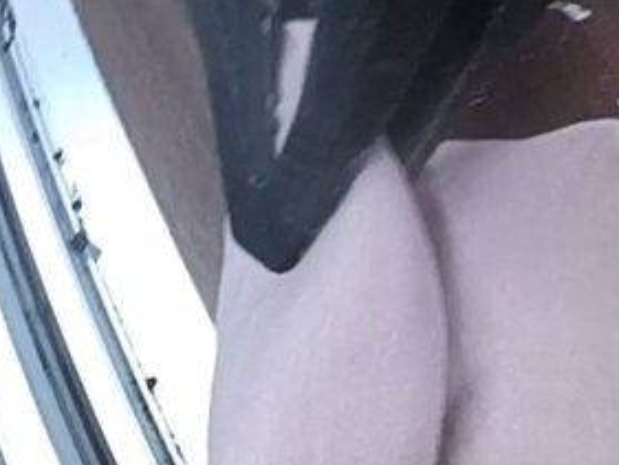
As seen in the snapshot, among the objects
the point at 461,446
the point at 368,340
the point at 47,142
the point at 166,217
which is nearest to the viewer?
the point at 368,340

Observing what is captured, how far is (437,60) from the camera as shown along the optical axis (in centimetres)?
11.1

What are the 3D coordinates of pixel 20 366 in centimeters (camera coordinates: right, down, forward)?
(-6.2, 3.0, 15.2)

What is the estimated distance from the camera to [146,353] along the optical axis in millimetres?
170

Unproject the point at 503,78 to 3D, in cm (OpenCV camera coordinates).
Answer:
(4.4, -3.4, 16.3)

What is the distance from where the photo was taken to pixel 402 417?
0.363ft

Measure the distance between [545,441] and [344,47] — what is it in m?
0.085

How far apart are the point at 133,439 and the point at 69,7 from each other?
107 millimetres

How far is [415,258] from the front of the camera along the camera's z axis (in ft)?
0.381

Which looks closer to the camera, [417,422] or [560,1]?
[417,422]

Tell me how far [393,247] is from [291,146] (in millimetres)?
22

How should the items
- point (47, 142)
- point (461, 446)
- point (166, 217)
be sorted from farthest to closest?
point (47, 142), point (166, 217), point (461, 446)

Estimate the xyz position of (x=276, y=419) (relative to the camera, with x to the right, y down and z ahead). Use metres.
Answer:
(-0.005, 0.028, 0.108)

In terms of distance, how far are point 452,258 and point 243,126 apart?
0.161ft

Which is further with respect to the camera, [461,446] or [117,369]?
[117,369]

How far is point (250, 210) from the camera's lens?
123 millimetres

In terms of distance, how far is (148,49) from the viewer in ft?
0.559

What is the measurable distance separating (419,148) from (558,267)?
0.136ft

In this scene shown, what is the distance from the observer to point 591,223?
0.141 m

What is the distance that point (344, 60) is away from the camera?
9.5cm

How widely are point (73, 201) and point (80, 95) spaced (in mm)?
28

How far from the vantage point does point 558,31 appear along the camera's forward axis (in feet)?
0.542

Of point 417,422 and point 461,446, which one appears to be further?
point 461,446
